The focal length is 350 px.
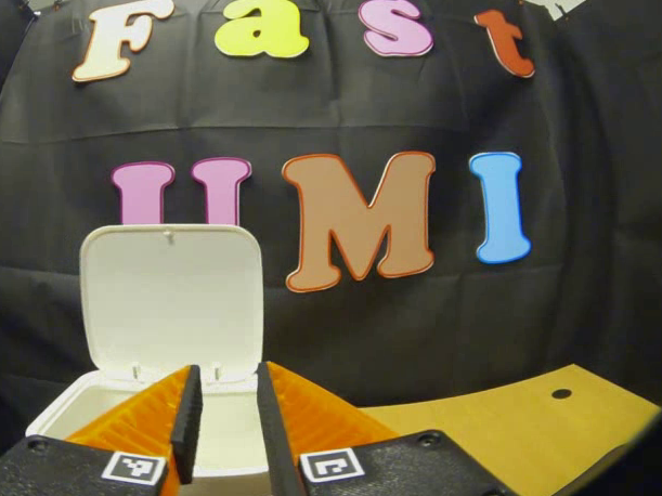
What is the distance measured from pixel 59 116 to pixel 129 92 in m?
0.21

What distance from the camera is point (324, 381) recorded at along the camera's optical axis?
76.5cm

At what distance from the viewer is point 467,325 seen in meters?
0.77

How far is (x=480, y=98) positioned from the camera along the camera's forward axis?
74.0cm

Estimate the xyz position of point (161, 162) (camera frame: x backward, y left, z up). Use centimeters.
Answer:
(-65.6, 36.3, 20.8)

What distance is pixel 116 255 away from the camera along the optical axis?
292 mm

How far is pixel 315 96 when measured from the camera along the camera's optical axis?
71.8cm

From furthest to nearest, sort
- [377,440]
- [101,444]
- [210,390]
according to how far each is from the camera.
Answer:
[210,390] → [377,440] → [101,444]

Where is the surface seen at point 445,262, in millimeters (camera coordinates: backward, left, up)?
(-759, -266, -44)

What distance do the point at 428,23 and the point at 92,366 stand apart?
1335 mm

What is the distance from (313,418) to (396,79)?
82.5 centimetres

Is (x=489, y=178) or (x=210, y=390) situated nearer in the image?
(x=210, y=390)

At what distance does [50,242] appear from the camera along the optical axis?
606 millimetres

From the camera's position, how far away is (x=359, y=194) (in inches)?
28.24

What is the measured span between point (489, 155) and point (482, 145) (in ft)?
0.10

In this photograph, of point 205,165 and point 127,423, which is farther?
point 205,165

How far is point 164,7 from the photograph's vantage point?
0.65m

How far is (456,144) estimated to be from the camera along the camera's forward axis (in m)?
0.74

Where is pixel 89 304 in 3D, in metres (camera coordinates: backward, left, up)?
(-0.289, 0.243, -0.078)

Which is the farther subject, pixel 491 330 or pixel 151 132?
pixel 491 330

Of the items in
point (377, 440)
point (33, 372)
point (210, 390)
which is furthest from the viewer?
point (33, 372)

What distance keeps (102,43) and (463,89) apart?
0.97m

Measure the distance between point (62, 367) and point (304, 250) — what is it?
68.1 centimetres
